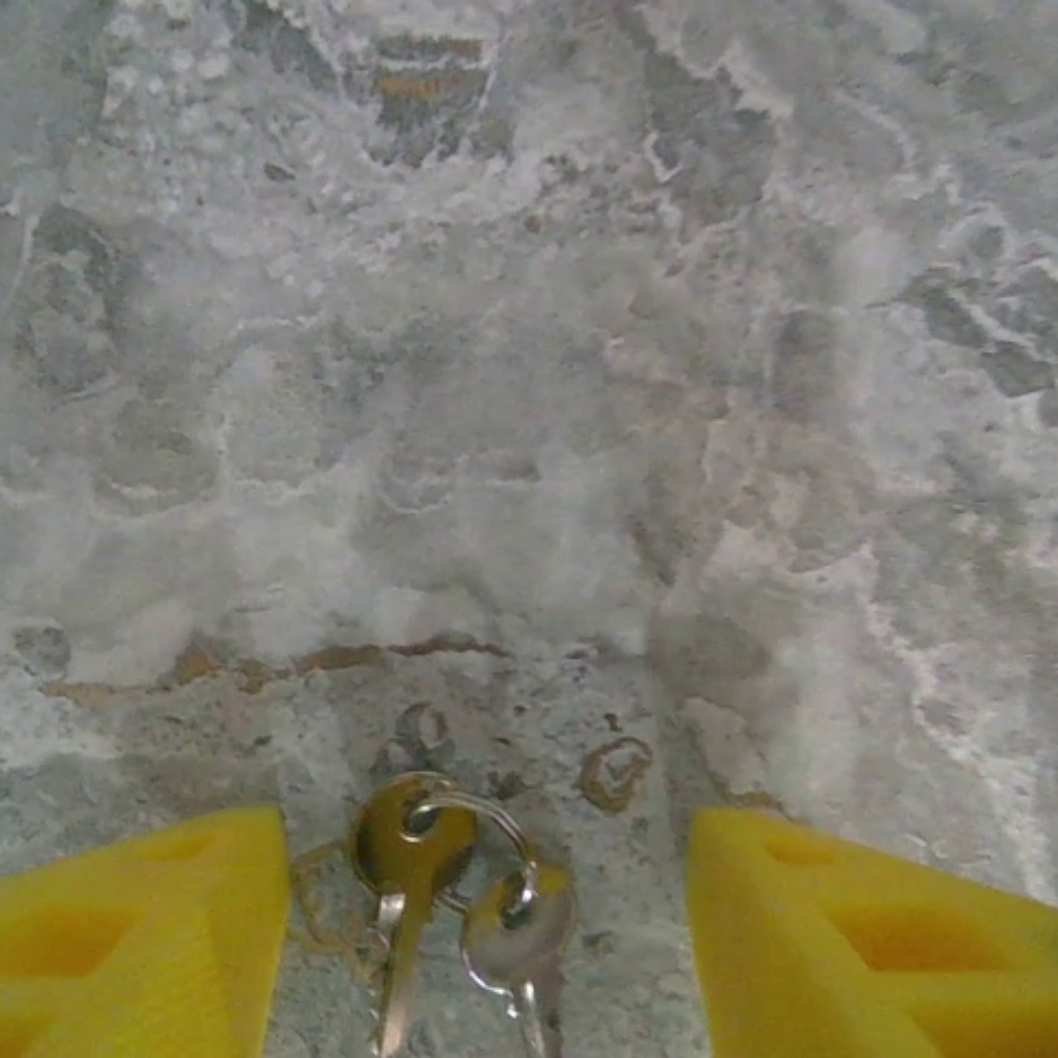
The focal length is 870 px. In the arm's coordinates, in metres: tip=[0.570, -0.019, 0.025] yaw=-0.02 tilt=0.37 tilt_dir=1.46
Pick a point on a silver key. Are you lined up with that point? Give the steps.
Silver key: at (521, 937)
Spot straight below the gripper: (485, 852)
Error right in the picture ≈ 0.004 m
Error up in the picture ≈ -0.011 m
Picture right, in the arm's axes = (cos(yaw), sin(yaw)) = (cos(-0.02), sin(-0.02)) = (1.000, -0.020)
Picture up, in the arm's axes = (-sin(yaw), cos(yaw)) = (0.020, 1.000)
Move = error right · picture right + error up · picture up = 0.004 · (1.000, -0.020) + (-0.011) · (0.020, 1.000) = (0.004, -0.011) m
Target = tip + move = (0.570, -0.019) + (0.004, -0.011) = (0.574, -0.030) m
Length of the move = √(0.004² + (-0.011)²) = 0.012 m
Lined up (within 0.02 m)? 0.012 < 0.02, so yes
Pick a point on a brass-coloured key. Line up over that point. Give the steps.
Brass-coloured key: at (395, 851)
Spot straight below the gripper: (485, 852)
Error right in the picture ≈ -0.010 m
Error up in the picture ≈ 0.000 m
Picture right, in the arm's axes = (cos(yaw), sin(yaw)) = (cos(-0.02), sin(-0.02)) = (1.000, -0.020)
Picture up, in the arm's axes = (-sin(yaw), cos(yaw)) = (0.020, 1.000)
Move = error right · picture right + error up · picture up = -0.010 · (1.000, -0.020) + 0.000 · (0.020, 1.000) = (-0.010, 0.000) m
Target = tip + move = (0.570, -0.019) + (-0.010, 0.000) = (0.560, -0.019) m
Length of the move = √((-0.010)² + 0.000²) = 0.010 m
Lined up before moving (within 0.02 m)? 0.010 < 0.02, so yes
